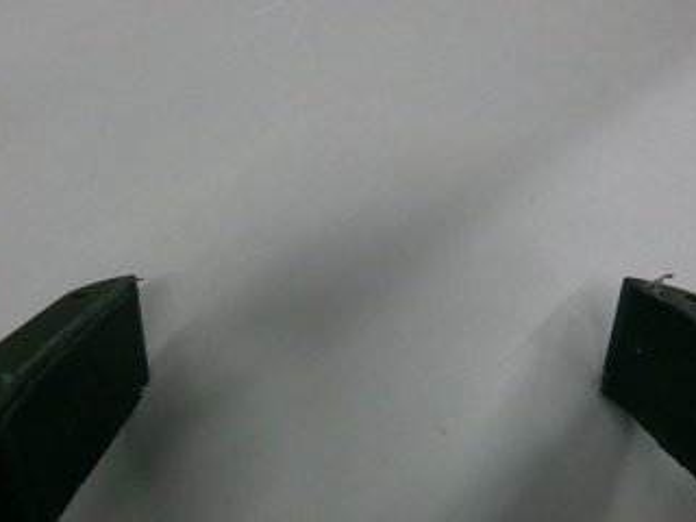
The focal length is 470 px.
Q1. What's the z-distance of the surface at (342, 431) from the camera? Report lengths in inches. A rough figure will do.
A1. 4 inches

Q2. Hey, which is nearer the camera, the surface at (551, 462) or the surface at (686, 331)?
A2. the surface at (686, 331)

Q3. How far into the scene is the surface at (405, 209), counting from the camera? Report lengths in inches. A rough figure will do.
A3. 5 inches

